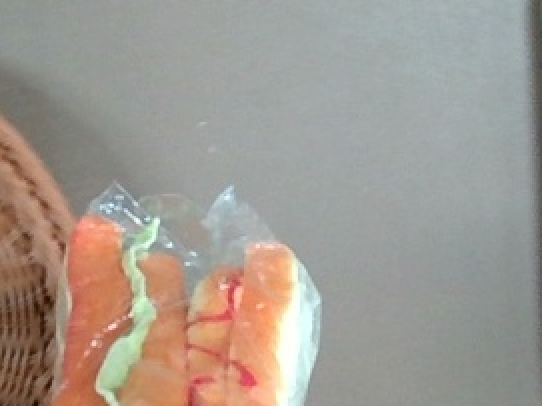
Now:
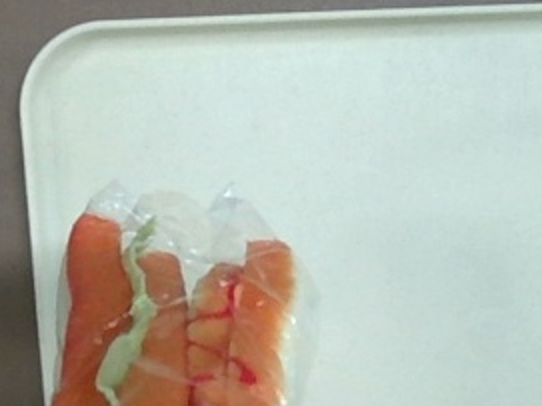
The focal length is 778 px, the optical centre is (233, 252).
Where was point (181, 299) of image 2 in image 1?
moved
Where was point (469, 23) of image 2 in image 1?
out of view
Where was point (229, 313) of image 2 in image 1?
moved
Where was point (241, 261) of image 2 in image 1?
moved
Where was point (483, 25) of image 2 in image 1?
out of view
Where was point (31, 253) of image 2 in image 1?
[537, 114]
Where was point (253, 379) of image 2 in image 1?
moved
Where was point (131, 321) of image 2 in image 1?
moved
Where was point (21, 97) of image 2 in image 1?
out of view
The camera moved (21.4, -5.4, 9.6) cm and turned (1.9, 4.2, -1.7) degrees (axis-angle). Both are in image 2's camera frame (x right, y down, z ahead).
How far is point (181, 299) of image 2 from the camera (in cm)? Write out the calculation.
Same point in image 1: it moved, so can't triangulate
Depth by eye ~ 15.5 cm
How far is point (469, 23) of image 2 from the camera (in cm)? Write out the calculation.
Same point in image 1: out of view, so can't triangulate
Depth by eye ~ 31.9 cm
